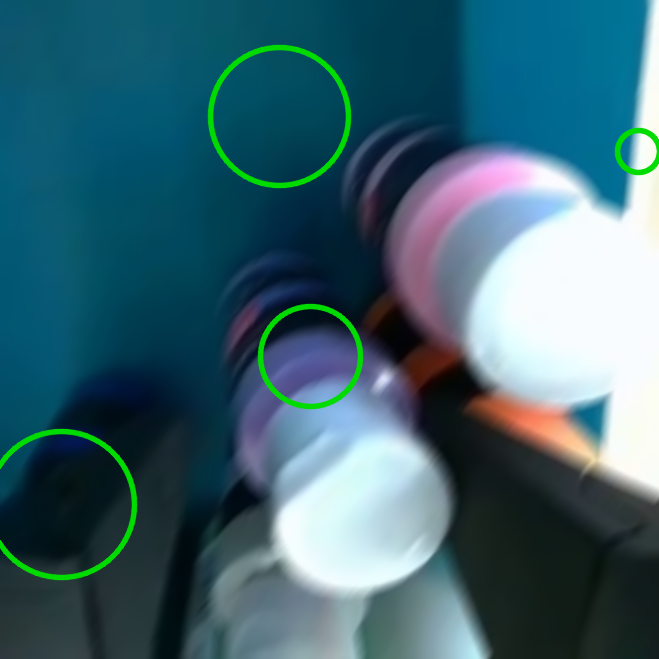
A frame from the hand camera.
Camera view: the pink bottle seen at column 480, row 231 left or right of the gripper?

I'd say right.

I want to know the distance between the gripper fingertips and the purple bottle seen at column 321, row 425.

That's about 2.8 cm.

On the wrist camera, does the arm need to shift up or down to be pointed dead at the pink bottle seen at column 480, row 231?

Shift up.

